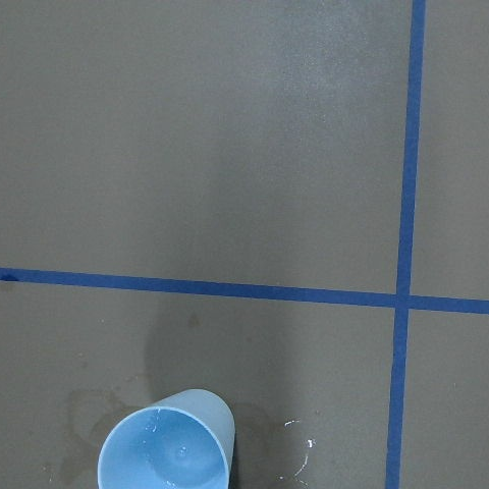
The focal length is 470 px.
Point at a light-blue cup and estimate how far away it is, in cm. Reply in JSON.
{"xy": [174, 443], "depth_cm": 34.3}
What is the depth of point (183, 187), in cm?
36.1
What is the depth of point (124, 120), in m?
0.367
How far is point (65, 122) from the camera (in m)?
0.370
